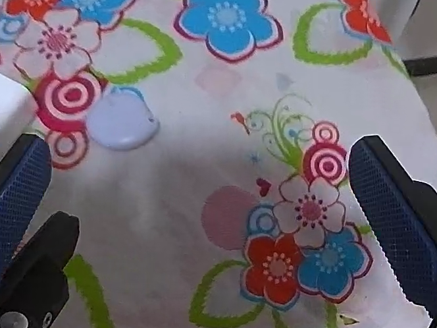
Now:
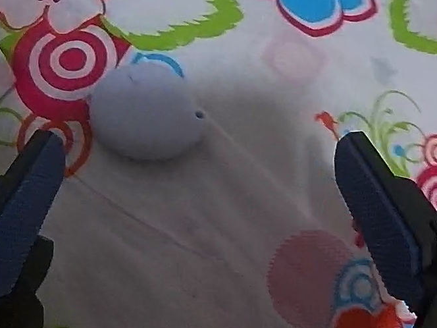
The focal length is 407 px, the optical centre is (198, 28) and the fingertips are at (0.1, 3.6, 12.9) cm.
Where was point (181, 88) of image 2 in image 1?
[142, 106]
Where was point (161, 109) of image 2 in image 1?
[130, 120]
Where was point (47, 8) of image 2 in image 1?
[53, 63]
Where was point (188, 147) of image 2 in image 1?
[147, 140]
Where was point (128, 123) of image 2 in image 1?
[111, 130]
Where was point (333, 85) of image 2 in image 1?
[245, 94]
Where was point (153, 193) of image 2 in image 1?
[128, 171]
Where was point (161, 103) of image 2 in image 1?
[130, 116]
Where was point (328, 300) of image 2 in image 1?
[242, 230]
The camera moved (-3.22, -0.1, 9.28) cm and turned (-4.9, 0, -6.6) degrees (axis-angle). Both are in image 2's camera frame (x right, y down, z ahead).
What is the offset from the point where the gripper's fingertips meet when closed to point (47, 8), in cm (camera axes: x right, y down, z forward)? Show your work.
Same point in image 1: (53, 63)
Lens distortion: small
Corrected for the turn = (53, 63) rotated by (4.9, 0, 6.6) degrees = (52, 11)
Shift in x = 52 - 47 = 5 px, too small to triangulate
Estimated depth ≈ 18.5 cm
Right of the camera ≈ -7.2 cm
Down from the camera ≈ -1.0 cm
From the fingertips = (right, down, depth) - fingertips = (-7.2, -1.0, 18.5) - (0.1, 3.6, 12.9) = (-7.3, -4.6, 5.6) cm
Between the fingers? no
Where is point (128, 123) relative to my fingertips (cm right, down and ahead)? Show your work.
Same point in image 1: (111, 130)
Lens distortion: small
Corrected for the turn = (111, 130) rotated by (4.9, 0, 6.6) degrees = (103, 83)
Shift in y = 83 - 123 = -40 px
Pixels from centre = 83 - 28 = 55 px
Depth = (focal length · move down - pixels from centre · move ahead) / shift = (407 · (-0.1) - 55 · 9.28) / (-40) = (-40.7 - 510.4) / (-40) = -551.1 / (-40) = 13.8 cm
Right of the camera = (x - centre x) · depth / focal length = (128 - 198) · 13.8 / 407 = -2.4 cm
Down from the camera = (y - centre y) · depth / focal length = (123 - 28) · 13.8 / 407 = 3.2 cm
From the fingertips = (right, down, depth) - fingertips = (-2.4, 3.2, 13.8) - (0.1, 3.6, 12.9) = (-2.5, -0.4, 0.9) cm
Between the fingers? maybe
